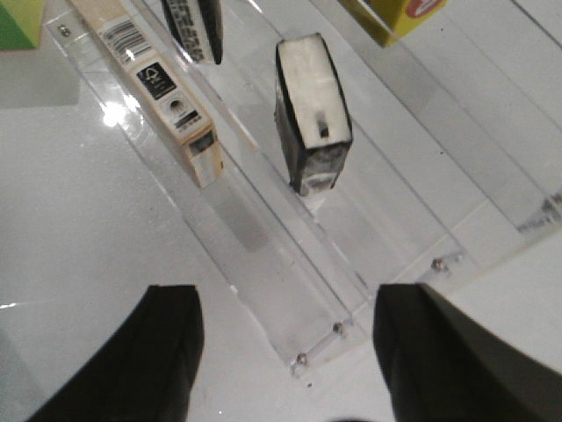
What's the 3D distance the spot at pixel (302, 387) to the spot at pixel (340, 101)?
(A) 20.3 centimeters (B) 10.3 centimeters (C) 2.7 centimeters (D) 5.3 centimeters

A

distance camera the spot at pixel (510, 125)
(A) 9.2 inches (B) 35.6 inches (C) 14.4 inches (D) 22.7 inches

C

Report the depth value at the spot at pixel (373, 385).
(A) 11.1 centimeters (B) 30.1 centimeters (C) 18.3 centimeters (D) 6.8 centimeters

B

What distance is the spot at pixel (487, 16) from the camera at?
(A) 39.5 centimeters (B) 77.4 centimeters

A

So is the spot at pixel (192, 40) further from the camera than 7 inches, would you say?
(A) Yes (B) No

A

